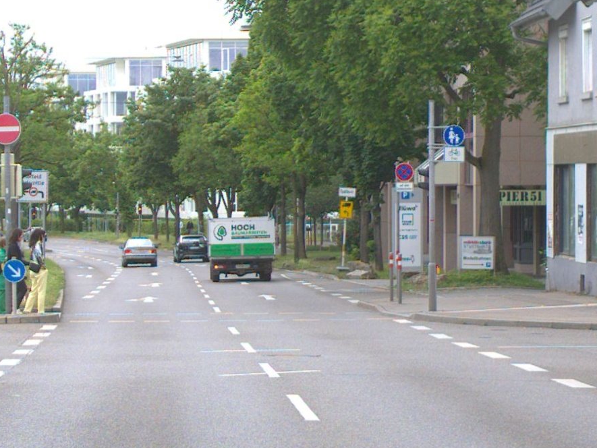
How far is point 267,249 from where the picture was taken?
7692 centimetres

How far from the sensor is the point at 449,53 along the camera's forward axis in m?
58.8

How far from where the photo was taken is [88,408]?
20.0 metres

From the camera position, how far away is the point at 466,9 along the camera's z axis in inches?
2287

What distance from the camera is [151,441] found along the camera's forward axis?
17.0 m

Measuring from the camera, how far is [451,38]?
5868cm

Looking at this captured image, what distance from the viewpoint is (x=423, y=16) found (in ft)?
193

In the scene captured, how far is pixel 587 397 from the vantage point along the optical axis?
22.6 m

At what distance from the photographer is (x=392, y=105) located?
61.3 meters
